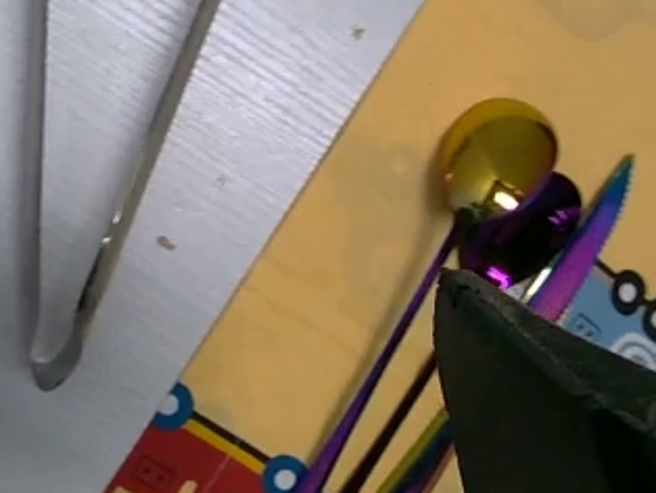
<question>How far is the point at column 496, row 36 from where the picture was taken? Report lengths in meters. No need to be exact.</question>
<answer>0.32</answer>
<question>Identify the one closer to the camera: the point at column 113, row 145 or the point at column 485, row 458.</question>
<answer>point at column 485, row 458</answer>
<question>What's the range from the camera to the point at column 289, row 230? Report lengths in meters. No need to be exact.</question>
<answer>0.30</answer>
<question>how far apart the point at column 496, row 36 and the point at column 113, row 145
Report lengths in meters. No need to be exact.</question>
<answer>0.15</answer>
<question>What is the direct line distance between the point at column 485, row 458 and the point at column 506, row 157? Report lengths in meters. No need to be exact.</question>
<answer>0.20</answer>
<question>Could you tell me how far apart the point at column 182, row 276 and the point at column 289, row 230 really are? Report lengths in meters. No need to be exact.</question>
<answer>0.04</answer>
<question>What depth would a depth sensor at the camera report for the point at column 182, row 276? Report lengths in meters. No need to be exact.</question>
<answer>0.29</answer>
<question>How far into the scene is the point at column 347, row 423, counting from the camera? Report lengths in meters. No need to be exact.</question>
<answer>0.32</answer>
